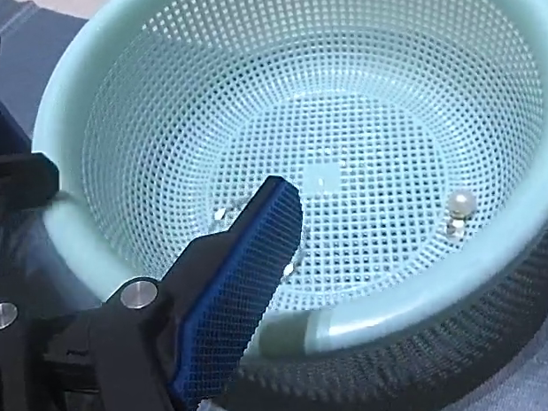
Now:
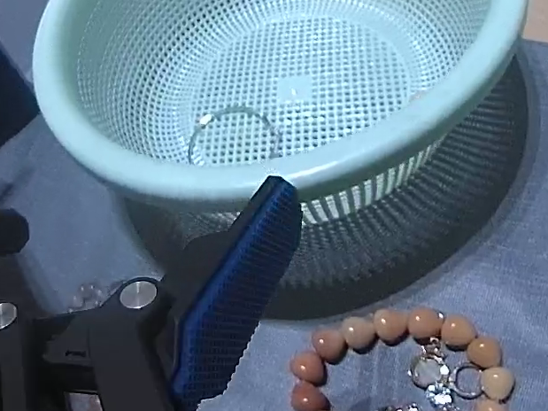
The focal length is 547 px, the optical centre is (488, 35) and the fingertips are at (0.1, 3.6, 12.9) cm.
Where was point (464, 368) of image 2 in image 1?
out of view
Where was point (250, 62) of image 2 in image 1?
[273, 144]
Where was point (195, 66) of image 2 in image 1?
[213, 144]
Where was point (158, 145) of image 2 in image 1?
[174, 233]
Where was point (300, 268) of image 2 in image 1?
[332, 381]
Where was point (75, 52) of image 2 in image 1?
[84, 123]
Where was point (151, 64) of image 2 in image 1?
[167, 137]
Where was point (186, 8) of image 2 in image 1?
[207, 74]
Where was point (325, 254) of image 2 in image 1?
[359, 368]
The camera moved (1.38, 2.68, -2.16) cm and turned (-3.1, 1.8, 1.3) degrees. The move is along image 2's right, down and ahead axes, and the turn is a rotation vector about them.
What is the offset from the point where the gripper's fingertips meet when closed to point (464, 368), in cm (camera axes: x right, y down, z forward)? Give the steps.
Same point in image 1: out of view, so can't triangulate
Estimated depth ≈ 16.3 cm
Right of the camera ≈ -0.8 cm
Down from the camera ≈ 11.5 cm
Offset = (right, down, depth) − fingertips = (-0.8, 11.5, 16.3) − (0.1, 3.6, 12.9) = (-0.9, 7.9, 3.4) cm
If I closed now, would that point be between the fingertips? no
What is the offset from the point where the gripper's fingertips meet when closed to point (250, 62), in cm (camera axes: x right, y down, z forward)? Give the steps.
Same point in image 1: (273, 144)
Lens distortion: too large to triangulate
Estimated depth ≈ 26.2 cm
Right of the camera ≈ -12.2 cm
Down from the camera ≈ 1.4 cm
Offset = (right, down, depth) − fingertips = (-12.2, 1.4, 26.2) − (0.1, 3.6, 12.9) = (-12.3, -2.2, 13.3) cm
If I closed now, would that point be between the fingertips? no
